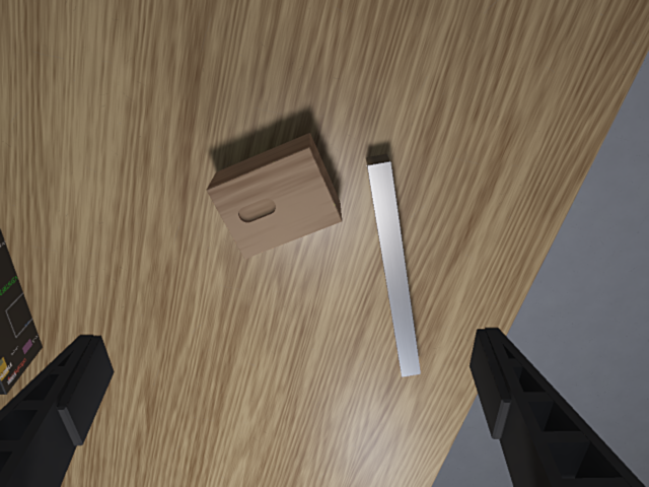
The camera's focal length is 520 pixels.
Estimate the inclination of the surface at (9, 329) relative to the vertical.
0°
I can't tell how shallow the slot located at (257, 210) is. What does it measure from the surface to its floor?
0.3 cm
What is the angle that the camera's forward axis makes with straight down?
26°
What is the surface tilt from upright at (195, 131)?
90°
